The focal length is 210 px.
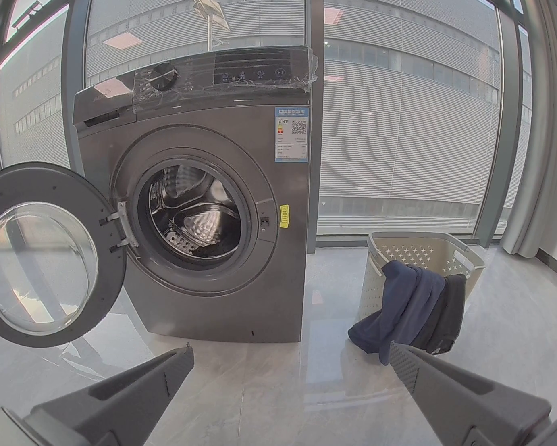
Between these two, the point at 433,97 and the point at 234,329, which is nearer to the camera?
the point at 234,329

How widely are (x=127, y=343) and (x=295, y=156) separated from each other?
0.883m

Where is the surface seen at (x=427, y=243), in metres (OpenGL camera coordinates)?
(0.580, -0.071, -0.704)

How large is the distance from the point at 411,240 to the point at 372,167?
66.2cm

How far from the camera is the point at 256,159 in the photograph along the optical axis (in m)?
0.428

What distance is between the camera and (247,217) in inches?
19.05

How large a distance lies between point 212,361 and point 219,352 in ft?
0.138

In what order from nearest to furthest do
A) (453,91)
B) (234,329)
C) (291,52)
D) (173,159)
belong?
(291,52) < (173,159) < (234,329) < (453,91)

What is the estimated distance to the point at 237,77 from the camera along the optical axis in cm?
35.9

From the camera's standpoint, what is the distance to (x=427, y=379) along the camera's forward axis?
5.6 centimetres

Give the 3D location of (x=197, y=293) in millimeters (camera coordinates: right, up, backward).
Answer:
(-243, -206, -581)

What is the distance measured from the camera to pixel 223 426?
0.401 meters

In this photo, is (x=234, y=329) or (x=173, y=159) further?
(x=234, y=329)

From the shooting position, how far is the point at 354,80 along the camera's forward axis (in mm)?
1015

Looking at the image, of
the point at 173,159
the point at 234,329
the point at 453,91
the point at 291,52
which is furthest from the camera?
the point at 453,91

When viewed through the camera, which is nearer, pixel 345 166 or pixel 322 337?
pixel 322 337

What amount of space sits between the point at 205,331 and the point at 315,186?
858 millimetres

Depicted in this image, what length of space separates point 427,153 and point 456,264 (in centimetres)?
88.5

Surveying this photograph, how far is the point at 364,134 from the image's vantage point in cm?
113.8

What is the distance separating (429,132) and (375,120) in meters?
0.406

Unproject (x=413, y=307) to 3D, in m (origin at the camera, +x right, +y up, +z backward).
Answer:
(0.355, -0.216, -0.459)

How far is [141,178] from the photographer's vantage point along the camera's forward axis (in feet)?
1.477

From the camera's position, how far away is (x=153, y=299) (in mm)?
593
